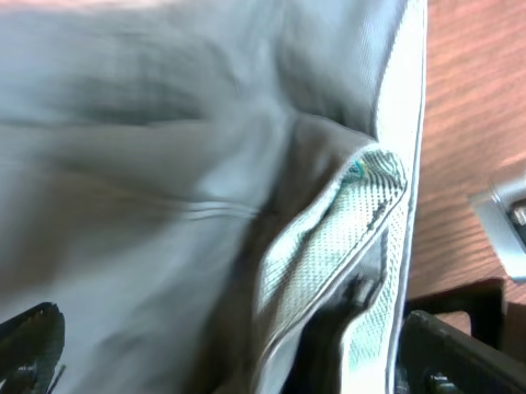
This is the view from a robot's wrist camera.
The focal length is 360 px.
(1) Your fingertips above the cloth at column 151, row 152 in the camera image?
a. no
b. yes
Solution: a
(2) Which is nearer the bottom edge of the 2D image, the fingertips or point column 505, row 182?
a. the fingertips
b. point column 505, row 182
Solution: a
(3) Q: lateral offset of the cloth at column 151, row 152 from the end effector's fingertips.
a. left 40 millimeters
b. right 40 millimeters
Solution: a
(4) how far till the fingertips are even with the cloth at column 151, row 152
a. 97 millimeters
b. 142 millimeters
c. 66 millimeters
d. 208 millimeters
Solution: a
